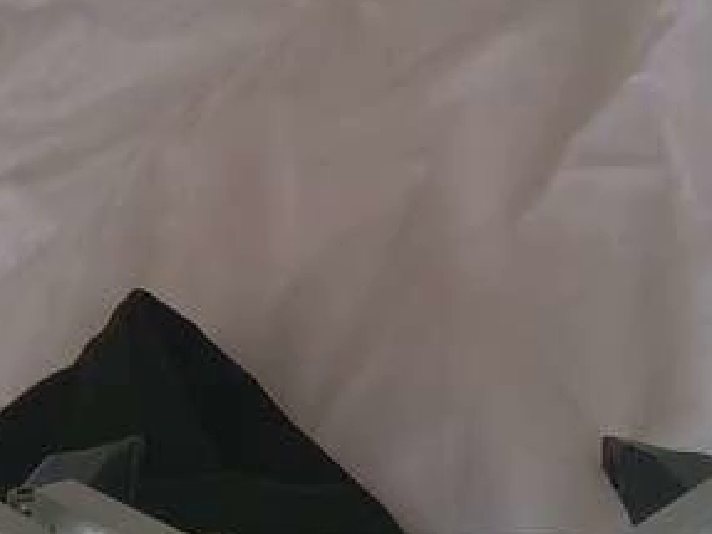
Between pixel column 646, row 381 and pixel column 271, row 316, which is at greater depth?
Pixel column 271, row 316.

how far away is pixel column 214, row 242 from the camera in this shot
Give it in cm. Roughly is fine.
36 centimetres.

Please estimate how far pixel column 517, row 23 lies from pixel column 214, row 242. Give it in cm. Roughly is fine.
13 centimetres.

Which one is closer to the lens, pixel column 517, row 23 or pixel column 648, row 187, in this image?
Pixel column 648, row 187.

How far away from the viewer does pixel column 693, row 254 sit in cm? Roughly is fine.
23 centimetres.

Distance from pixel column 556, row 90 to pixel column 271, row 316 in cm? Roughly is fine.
11 centimetres.

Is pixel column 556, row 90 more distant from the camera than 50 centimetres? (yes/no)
No.

